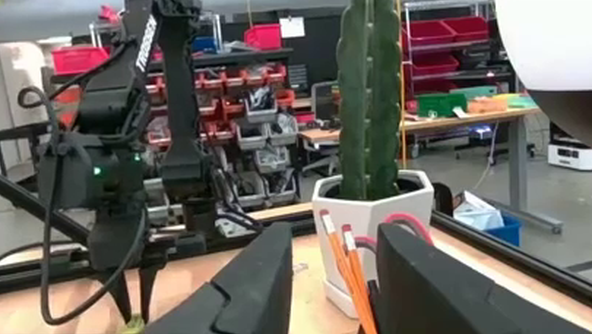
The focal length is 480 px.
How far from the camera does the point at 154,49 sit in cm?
64.6

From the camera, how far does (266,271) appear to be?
79mm

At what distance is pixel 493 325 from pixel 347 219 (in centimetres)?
42.8

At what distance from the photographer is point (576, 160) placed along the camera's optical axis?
13.224ft

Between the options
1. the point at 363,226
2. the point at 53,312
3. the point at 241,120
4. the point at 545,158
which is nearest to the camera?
the point at 363,226

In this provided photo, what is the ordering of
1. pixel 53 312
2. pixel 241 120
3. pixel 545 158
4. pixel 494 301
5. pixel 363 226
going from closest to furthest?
pixel 494 301, pixel 363 226, pixel 53 312, pixel 241 120, pixel 545 158

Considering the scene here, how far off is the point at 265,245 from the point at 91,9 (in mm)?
6036

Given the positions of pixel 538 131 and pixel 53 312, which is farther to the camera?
pixel 538 131

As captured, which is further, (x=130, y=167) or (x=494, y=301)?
(x=130, y=167)

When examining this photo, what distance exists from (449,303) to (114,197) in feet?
1.557

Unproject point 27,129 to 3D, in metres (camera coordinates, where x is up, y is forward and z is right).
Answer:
(0.371, 4.624, -2.679)

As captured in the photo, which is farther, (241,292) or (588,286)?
(588,286)

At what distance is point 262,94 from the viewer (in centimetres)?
235.9

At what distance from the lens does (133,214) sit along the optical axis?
508 millimetres

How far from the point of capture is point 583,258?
251.4 cm

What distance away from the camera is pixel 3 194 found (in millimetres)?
666

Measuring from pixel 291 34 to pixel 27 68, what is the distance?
3.033 meters

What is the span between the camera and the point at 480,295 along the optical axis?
0.231 ft

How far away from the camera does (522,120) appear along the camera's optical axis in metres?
2.956

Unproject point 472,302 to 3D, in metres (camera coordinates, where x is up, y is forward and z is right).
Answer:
(-0.019, 0.068, 0.025)

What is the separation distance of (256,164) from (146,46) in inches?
71.57

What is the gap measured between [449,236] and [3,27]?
19.286ft

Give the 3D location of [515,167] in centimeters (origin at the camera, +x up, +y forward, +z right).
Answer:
(-0.4, 309.6, 142.6)
